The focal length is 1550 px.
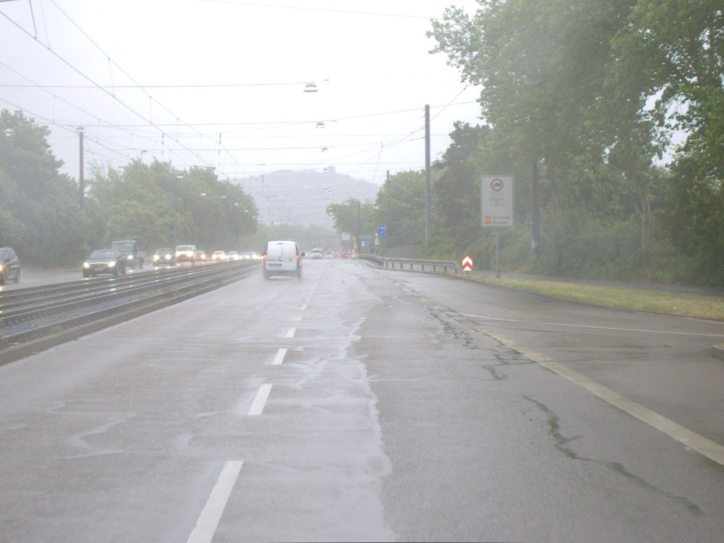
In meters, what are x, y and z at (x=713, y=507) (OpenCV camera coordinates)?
(2.05, 1.37, 9.03)

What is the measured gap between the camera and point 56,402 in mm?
14605

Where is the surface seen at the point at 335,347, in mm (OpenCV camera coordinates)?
(-388, 1092, 22477)

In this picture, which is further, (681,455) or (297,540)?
(681,455)

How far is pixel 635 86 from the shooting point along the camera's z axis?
52.4m

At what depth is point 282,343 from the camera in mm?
23623

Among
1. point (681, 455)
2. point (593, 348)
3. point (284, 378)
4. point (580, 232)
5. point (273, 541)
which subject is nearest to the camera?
point (273, 541)

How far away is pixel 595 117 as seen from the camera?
54.4 meters

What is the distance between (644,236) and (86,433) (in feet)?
189

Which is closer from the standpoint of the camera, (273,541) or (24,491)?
(273,541)

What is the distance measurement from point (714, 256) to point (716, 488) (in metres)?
50.2

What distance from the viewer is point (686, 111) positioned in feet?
174

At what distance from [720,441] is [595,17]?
4309cm

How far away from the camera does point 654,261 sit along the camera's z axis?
65936 mm

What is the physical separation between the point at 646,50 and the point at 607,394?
35890 millimetres

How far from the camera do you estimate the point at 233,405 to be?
572 inches

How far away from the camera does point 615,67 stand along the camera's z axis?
53.9 metres

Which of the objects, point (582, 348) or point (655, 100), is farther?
point (655, 100)

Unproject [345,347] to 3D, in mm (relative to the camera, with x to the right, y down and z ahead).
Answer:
(-240, 1098, 22594)

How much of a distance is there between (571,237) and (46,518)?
2751 inches

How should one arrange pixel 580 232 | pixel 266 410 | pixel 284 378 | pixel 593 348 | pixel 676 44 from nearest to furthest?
pixel 266 410 → pixel 284 378 → pixel 593 348 → pixel 676 44 → pixel 580 232

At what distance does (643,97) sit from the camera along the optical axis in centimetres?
6177

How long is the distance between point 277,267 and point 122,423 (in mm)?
56990
